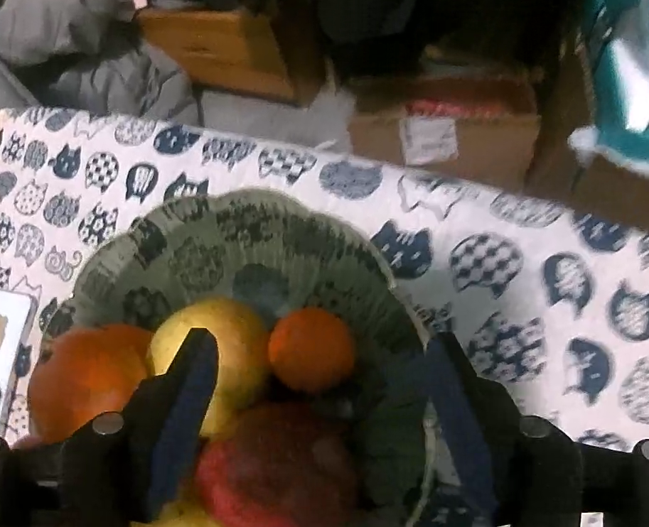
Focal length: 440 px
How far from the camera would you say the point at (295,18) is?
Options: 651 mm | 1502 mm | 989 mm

651 mm

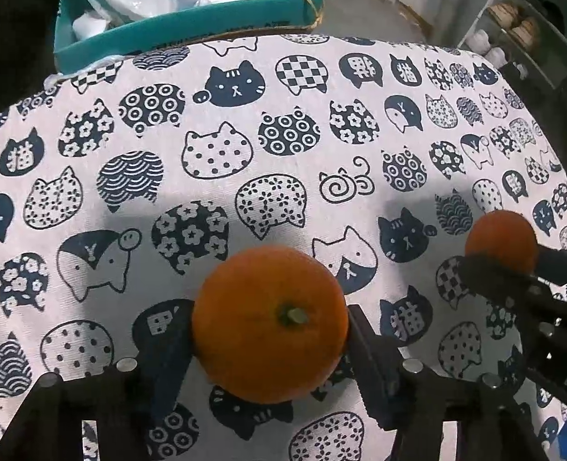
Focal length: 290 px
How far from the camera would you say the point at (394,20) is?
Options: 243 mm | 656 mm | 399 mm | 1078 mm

1078 mm

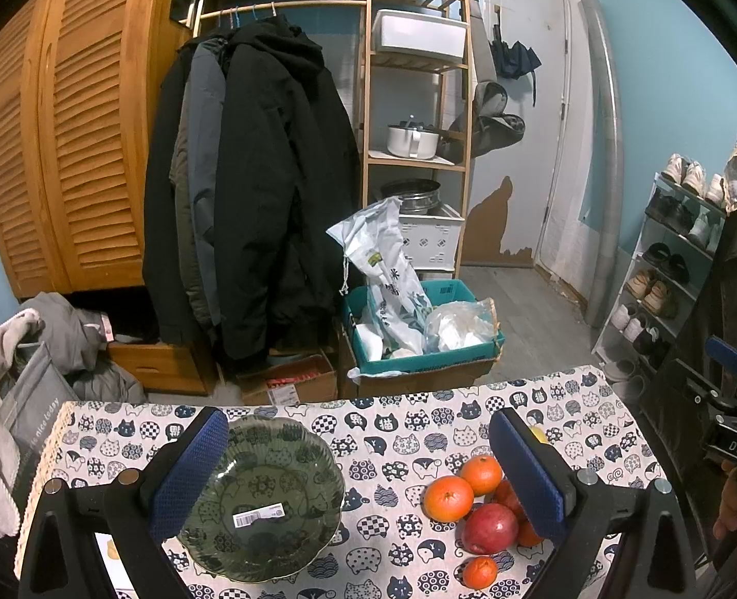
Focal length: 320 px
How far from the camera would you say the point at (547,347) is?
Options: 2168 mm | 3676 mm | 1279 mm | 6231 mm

1279 mm

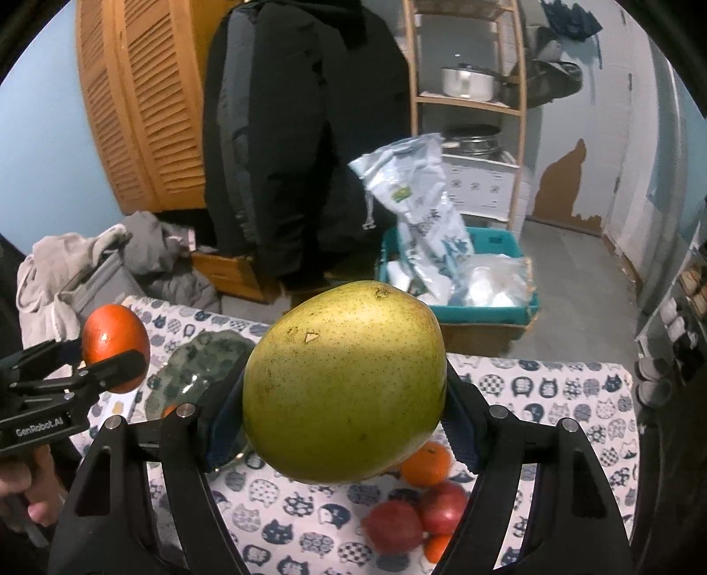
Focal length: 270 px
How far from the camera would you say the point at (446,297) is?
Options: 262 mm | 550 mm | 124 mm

550 mm

